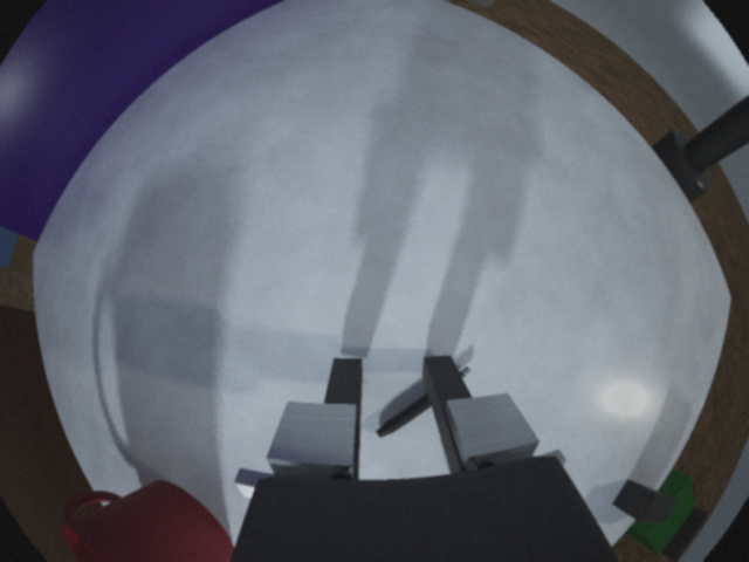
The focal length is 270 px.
quick check: the spot at (77, 214) left or right of the tool tip left
Does the spot at (457, 303) appear on the left or right relative to the tool tip? right
What's the depth of the plug at (410, 412) in this frame, in millimeters? approximately 114mm
What forward advance puts the fingertips level with the spot at (77, 214), in millimeters? approximately 78mm
Would the hand remain short of the spot at (402, 323) following a 27mm forward move along its axis? no
From the wrist cam's point of view, where is the plug at (410, 412) relative to the gripper's aim, horizontally and vertically, in millimeters? 8mm to the right, 19mm down
Report the horizontal and vertical correction that brings the gripper in line with the spot at (402, 323). Answer in millimeters. 5mm to the right, 16mm up
